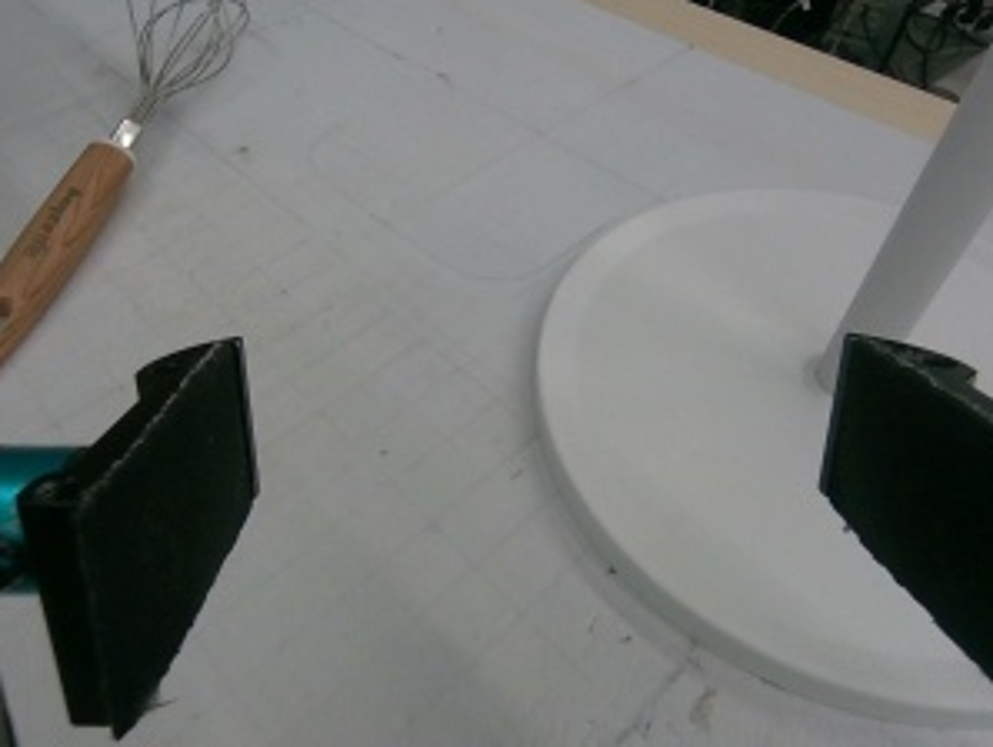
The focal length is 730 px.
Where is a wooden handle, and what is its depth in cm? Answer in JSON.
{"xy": [38, 265], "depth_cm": 28.0}
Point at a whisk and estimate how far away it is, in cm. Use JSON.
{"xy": [184, 5], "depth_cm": 46.5}
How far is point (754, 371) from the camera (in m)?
0.244
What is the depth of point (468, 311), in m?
0.280
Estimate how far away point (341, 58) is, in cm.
41.5
